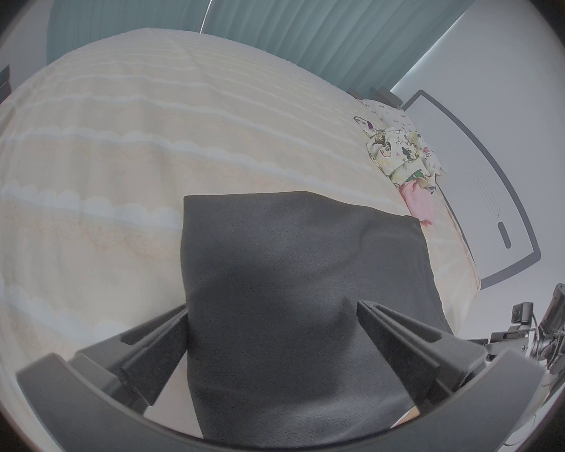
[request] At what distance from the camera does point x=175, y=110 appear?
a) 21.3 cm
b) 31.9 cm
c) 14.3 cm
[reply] c
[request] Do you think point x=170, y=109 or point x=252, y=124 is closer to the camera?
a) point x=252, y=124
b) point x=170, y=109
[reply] b
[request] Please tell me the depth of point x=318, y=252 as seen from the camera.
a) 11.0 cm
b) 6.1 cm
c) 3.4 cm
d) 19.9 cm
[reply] a
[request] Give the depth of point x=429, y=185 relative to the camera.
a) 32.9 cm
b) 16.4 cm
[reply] a
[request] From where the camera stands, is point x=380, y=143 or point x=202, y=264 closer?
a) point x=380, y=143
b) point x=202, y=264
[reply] b
